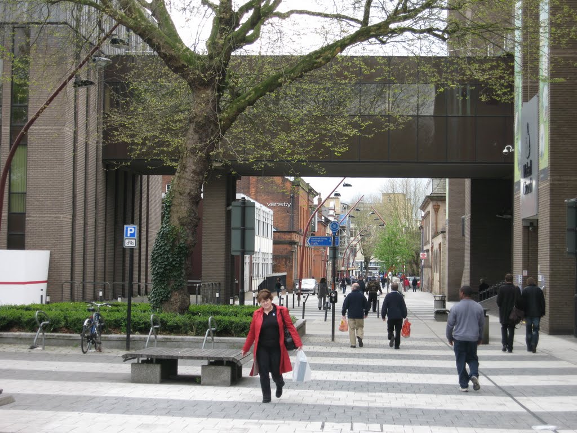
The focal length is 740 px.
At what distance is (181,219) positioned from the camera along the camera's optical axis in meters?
16.9

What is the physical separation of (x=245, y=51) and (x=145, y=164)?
56.3ft

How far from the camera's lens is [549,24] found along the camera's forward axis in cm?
2048

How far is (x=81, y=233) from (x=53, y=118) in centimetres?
493

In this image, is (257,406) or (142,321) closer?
(257,406)

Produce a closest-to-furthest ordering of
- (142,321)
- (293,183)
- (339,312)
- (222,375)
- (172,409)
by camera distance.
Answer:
(172,409) < (222,375) < (142,321) < (293,183) < (339,312)

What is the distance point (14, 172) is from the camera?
28.6m

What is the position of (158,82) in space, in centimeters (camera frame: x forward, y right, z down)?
(2398, -424, -438)

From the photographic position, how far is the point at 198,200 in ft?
55.9

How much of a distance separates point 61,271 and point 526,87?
18211 mm

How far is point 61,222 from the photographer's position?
28234 millimetres

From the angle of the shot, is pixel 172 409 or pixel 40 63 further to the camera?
pixel 40 63

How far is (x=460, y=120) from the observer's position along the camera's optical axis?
30562 millimetres

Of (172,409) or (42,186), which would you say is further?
(42,186)

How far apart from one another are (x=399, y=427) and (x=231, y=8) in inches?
444

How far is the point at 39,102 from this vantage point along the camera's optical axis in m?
28.2

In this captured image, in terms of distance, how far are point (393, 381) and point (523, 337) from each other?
9.76 m

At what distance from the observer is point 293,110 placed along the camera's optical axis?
25.4 m

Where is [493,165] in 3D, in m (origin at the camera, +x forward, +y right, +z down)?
(30.84, 8.62, -2.14)

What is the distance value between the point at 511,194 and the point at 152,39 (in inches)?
1057

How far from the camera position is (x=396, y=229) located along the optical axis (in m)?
79.6

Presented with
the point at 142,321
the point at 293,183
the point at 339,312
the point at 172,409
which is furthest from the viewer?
the point at 339,312

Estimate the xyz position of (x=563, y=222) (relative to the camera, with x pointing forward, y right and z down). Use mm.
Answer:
(21094, 7898, 186)
